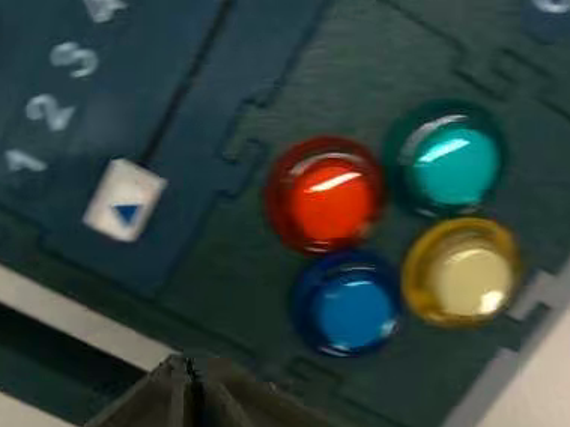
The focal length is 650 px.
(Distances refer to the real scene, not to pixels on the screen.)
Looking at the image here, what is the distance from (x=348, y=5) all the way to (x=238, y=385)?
0.107m

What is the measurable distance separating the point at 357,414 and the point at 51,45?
142mm

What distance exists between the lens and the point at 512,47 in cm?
18.9

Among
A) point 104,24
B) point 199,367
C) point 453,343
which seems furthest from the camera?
point 453,343

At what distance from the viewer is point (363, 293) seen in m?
0.190

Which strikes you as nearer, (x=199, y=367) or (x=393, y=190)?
(x=199, y=367)

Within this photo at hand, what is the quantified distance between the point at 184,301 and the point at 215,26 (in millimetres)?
76

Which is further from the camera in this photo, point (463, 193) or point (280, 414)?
point (463, 193)

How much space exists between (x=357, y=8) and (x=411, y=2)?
14mm

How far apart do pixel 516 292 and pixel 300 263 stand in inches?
2.59

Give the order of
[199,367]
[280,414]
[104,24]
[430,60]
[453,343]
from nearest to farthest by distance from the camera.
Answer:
[280,414]
[199,367]
[104,24]
[430,60]
[453,343]

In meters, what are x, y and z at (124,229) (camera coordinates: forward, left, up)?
(0.176, 0.044, -0.004)

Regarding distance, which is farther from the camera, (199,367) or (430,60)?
(430,60)

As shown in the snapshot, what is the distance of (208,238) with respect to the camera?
7.21 inches

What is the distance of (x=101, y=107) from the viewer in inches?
6.60

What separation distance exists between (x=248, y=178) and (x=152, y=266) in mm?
37

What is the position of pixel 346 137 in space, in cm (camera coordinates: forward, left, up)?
(18.5, -1.5, 2.0)

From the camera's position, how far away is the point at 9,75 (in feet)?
0.526

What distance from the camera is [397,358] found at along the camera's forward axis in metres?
0.206

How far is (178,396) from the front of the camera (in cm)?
10.5

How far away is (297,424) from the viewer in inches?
3.78

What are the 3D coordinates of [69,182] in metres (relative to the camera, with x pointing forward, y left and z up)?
(0.171, 0.058, 0.009)

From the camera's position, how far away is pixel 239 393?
0.109 m
